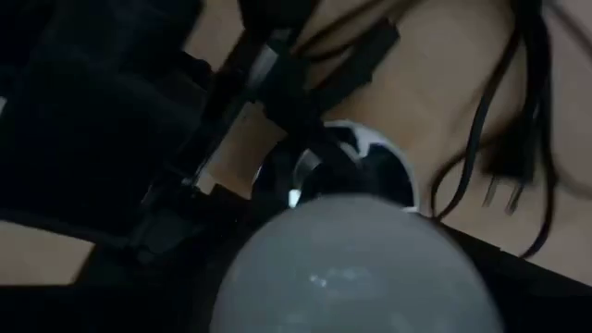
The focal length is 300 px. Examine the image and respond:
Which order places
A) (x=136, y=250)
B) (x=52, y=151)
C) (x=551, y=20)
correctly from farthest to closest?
(x=551, y=20)
(x=136, y=250)
(x=52, y=151)

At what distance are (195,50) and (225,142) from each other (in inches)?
2.63

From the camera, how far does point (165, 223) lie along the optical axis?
0.146 m

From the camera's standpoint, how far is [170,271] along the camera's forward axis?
63 mm

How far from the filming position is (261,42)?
12.8 cm

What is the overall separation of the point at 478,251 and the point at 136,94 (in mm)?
88

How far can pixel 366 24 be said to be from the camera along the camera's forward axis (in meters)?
0.189

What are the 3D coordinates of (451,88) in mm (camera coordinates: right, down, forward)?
(100, -50, 190)

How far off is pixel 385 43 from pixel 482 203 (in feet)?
0.413

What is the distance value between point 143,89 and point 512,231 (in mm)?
239

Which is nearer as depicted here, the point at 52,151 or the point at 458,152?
the point at 52,151

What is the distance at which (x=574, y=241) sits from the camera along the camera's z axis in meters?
0.201

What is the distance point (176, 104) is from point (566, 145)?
0.233 metres

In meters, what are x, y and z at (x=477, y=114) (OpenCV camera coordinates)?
(0.117, -0.034, 0.192)

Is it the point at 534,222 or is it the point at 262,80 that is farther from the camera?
the point at 534,222

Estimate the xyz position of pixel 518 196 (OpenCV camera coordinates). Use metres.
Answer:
(0.150, 0.020, 0.199)

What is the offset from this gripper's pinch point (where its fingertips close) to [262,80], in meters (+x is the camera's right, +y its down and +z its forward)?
(-0.027, -0.059, 0.032)

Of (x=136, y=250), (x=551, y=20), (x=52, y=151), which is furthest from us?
(x=551, y=20)

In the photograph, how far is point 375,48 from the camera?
0.178 m

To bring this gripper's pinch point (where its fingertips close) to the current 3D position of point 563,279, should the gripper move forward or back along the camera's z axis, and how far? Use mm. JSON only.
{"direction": "back", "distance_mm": 52}

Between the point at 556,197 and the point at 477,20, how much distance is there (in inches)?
4.99

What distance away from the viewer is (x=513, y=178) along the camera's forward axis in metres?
0.197

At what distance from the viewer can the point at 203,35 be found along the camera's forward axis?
0.203m

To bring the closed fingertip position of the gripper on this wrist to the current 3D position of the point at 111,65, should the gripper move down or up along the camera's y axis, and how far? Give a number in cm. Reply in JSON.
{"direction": "up", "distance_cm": 4.0}

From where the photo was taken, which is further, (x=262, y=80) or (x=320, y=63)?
(x=320, y=63)

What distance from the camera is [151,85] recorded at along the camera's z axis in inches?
2.65

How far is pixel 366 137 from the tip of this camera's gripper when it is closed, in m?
0.101
